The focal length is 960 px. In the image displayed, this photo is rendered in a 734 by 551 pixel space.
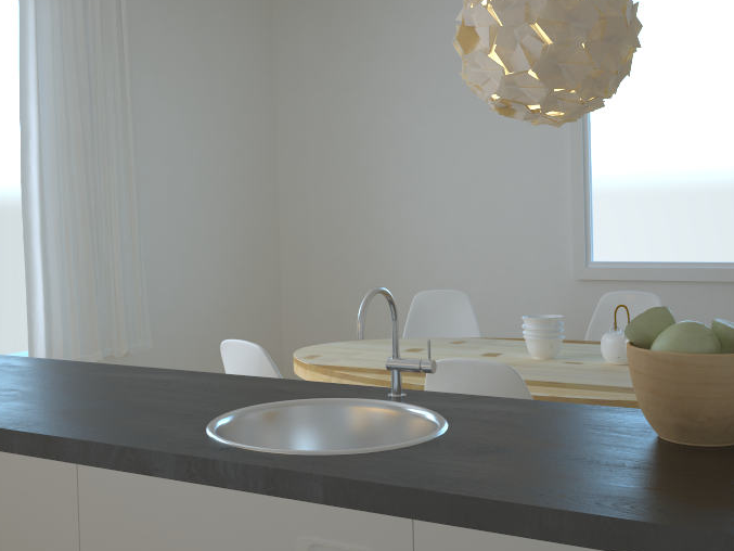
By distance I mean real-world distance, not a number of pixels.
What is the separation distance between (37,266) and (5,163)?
50 cm

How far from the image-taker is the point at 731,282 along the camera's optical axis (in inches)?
191

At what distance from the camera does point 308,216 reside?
5973 mm

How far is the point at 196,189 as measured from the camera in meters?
5.33

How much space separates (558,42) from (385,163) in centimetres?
262

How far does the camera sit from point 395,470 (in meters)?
1.34

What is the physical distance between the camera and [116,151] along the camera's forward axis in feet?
15.2

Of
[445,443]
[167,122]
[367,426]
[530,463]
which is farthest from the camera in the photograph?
[167,122]

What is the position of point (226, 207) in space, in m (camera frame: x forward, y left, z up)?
(5.58, 0.83, 0.40)

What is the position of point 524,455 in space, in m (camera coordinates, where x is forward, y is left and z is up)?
(1.42, -0.22, -0.26)

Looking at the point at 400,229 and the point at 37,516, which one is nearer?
the point at 37,516

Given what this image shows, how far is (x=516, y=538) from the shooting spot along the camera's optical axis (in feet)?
3.93

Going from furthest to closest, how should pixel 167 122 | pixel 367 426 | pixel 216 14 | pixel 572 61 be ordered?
pixel 216 14
pixel 167 122
pixel 572 61
pixel 367 426

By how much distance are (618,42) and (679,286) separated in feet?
6.79

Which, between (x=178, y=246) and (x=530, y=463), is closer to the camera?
(x=530, y=463)

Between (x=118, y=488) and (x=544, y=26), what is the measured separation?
222 centimetres

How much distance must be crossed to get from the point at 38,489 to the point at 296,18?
15.6ft

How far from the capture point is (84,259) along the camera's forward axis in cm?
442

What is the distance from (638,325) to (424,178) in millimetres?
4127

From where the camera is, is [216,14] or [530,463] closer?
[530,463]

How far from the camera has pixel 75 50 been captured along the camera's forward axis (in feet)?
14.4

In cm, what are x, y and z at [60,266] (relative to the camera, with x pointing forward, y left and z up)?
(429, 140, 4)

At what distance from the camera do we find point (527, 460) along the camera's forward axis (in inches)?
54.7
